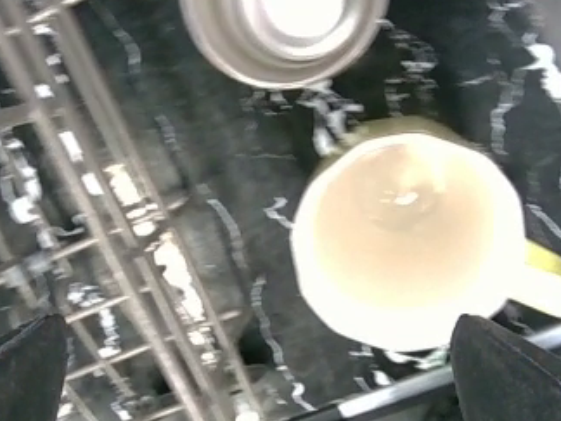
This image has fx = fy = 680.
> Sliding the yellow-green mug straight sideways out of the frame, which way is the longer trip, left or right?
Left.
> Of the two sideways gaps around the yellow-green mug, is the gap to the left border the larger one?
Yes.
